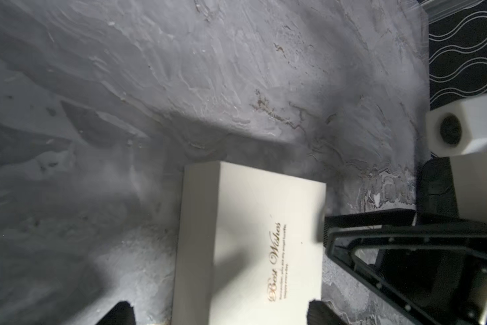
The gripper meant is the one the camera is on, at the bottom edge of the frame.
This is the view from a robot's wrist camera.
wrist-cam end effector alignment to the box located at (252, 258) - Right 1.6 centimetres / up 0.7 centimetres
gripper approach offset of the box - 2.4 centimetres
